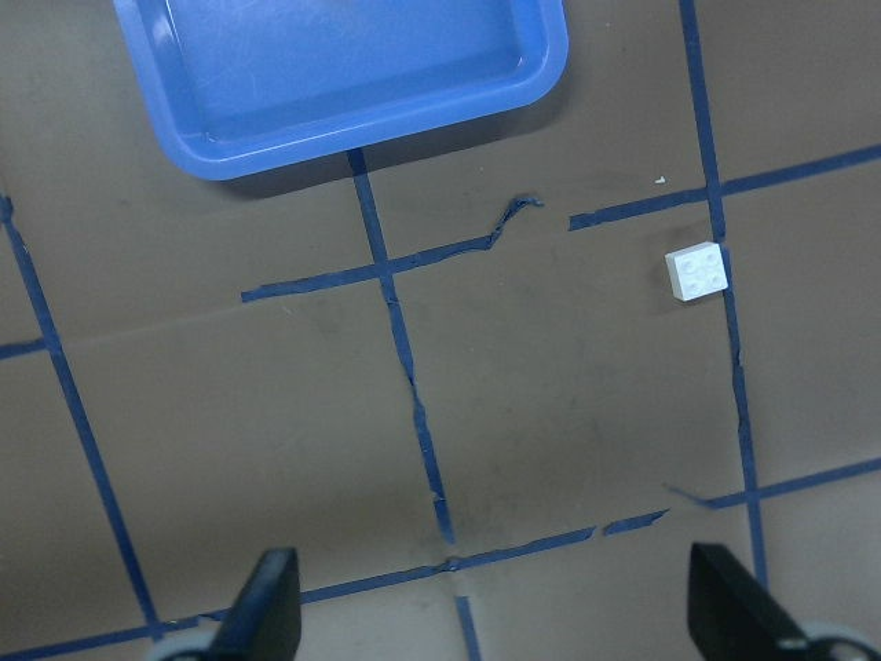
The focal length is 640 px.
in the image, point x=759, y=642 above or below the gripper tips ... Below.
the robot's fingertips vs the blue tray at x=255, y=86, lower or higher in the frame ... Lower.
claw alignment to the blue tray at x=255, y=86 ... Left: 5.4 in and up: 7.5 in.
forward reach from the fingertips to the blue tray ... 10.9 in.
